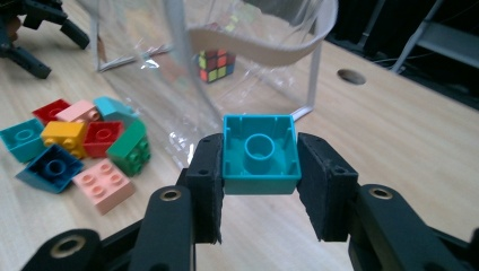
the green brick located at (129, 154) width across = 4 centimetres
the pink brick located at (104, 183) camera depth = 21 centimetres
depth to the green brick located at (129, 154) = 22 centimetres
